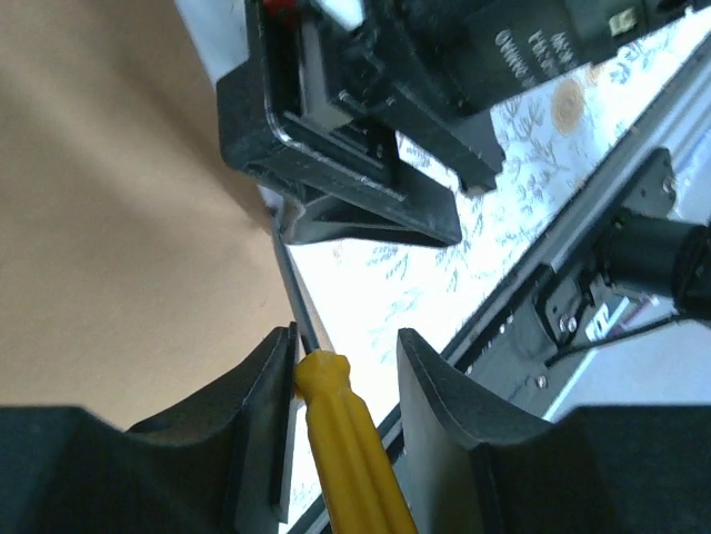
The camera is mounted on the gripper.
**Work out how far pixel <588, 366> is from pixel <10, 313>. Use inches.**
17.6 in.

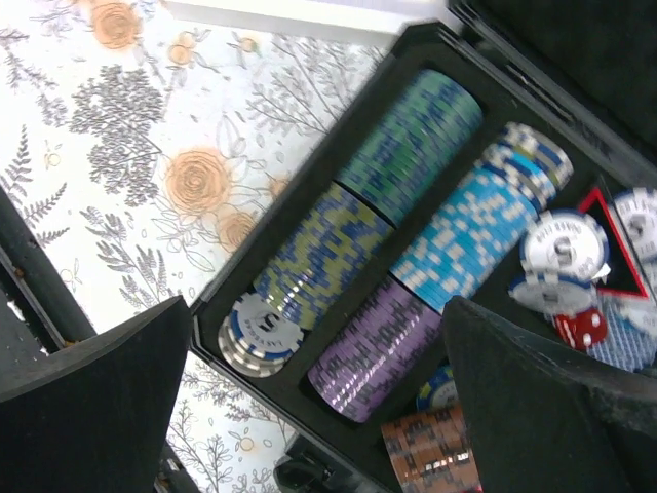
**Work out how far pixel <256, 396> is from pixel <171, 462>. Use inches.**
4.4 in.

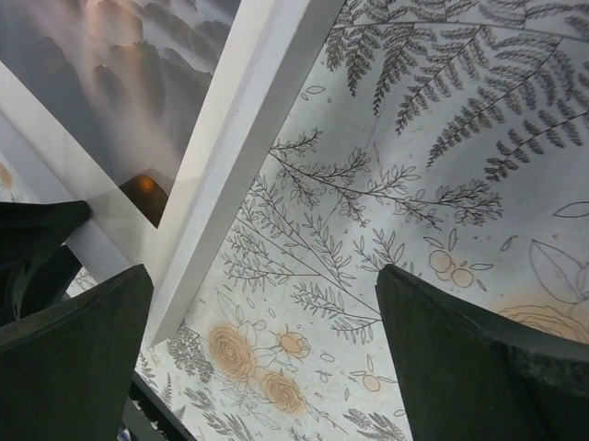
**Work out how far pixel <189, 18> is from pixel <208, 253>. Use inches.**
5.0 in.

